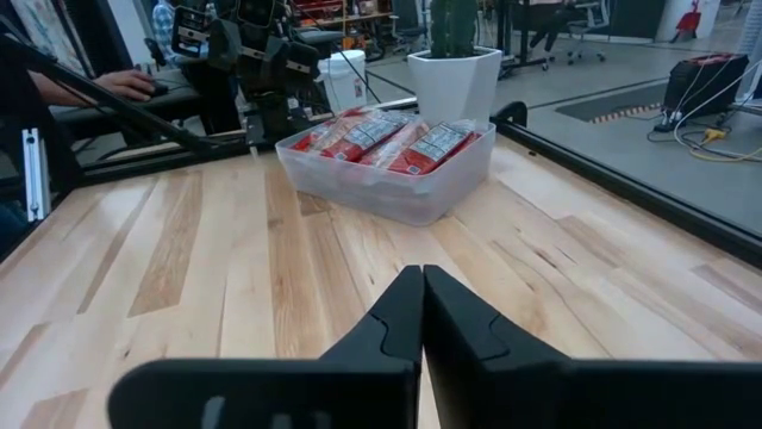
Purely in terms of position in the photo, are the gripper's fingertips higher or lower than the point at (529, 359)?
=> higher
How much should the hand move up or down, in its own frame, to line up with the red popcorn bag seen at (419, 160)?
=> 3.8 cm down
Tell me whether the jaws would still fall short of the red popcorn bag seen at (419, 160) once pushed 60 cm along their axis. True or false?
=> false
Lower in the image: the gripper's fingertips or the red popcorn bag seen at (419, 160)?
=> the gripper's fingertips
